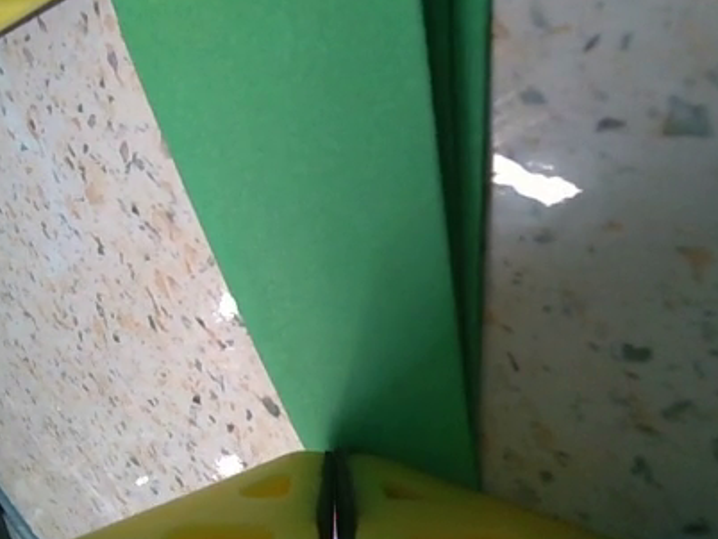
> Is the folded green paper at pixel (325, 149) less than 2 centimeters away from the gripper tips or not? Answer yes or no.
no
